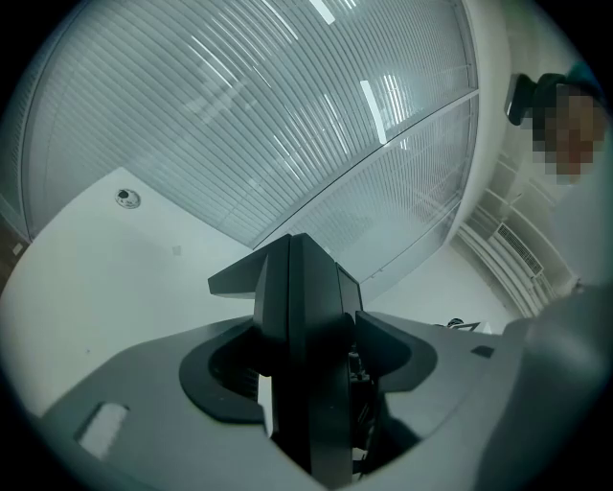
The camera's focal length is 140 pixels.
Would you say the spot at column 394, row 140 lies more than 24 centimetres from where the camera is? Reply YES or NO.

YES

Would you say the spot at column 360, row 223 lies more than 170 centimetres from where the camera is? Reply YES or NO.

NO

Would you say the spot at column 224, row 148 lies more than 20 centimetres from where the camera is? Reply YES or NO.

YES

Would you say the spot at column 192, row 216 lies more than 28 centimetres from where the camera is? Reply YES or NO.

YES

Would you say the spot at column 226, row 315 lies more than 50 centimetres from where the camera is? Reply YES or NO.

NO

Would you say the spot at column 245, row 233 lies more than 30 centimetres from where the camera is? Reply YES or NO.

YES

